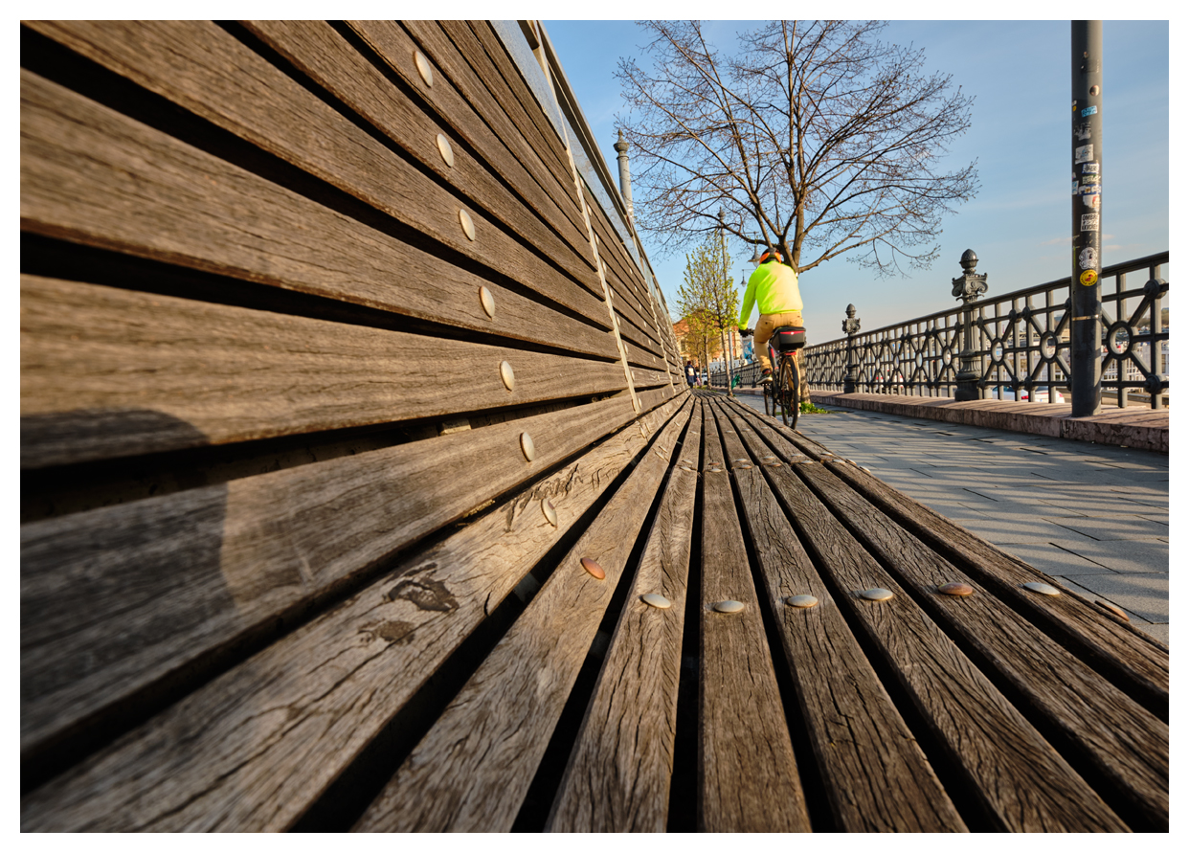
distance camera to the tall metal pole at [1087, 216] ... 441 cm
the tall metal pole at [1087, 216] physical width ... 18 cm
